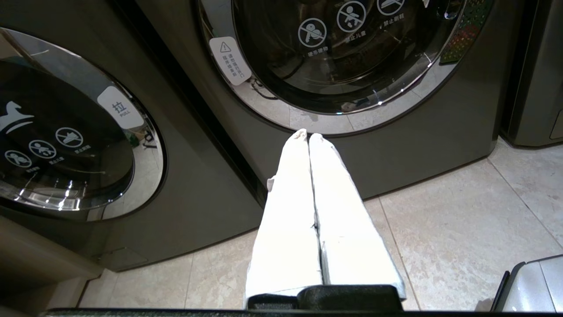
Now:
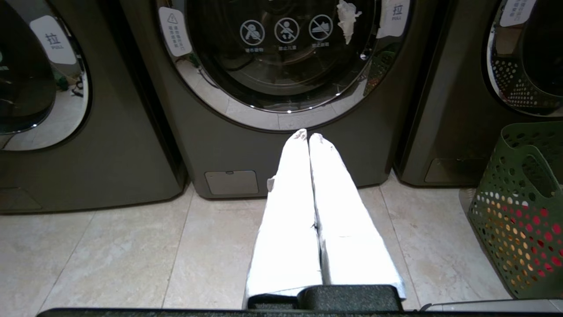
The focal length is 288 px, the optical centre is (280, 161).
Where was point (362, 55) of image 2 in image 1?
[446, 15]
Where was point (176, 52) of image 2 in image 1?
[236, 81]
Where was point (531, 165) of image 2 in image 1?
out of view
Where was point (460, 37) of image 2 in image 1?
out of view
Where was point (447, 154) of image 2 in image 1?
out of view
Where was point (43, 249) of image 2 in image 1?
[159, 299]
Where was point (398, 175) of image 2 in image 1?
[509, 140]
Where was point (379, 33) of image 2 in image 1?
out of view
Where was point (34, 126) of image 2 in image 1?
[125, 190]
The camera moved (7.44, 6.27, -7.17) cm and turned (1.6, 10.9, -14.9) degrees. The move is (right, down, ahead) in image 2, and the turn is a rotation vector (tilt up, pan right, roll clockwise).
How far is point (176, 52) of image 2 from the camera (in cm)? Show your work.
Match in image 1: (236, 81)
Lens distortion: small
With the camera's turn undone = (236, 81) rotated by (-1.6, -10.9, 14.9) degrees = (201, 70)
Shift in x = 201 − 176 = 25 px
Pixels from centre = 201 − 280 = -79 px
Depth = (focal length × move right − pixels from centre × move ahead) / shift = (288 × 7.44 − (-79) × (-7.17)) / 25 = (2142.72 − 566.43) / 25 = 1576.29 / 25 = 63.1 cm
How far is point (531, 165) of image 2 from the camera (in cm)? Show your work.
Match in image 1: out of view, so can't triangulate
Depth by eye ≈ 60.8 cm
